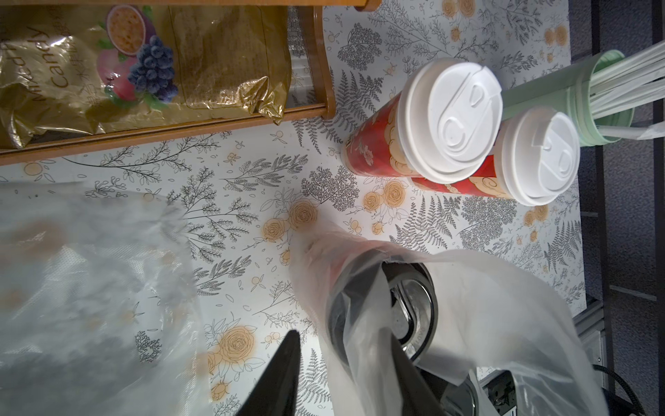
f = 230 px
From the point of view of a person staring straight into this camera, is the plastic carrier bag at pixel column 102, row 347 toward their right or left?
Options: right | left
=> right
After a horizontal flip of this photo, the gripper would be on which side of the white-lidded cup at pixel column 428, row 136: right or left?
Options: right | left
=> right
